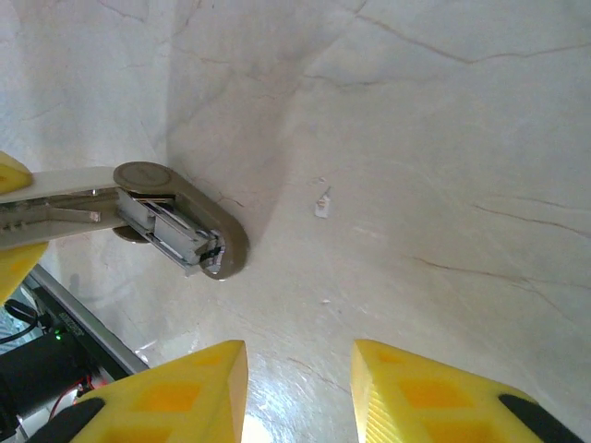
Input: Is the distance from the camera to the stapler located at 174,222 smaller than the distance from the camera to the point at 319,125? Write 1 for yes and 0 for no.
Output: 0
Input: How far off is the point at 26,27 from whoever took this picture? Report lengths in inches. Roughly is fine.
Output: Depth: 9 in.
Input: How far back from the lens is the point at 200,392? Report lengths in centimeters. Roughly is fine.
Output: I'd estimate 7 cm.
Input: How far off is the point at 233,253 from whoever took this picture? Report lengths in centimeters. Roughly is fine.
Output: I'd estimate 14 cm.
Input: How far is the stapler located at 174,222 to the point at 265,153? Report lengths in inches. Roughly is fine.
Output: My estimate is 2 in.
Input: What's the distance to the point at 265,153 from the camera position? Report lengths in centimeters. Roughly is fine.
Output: I'd say 12 cm.
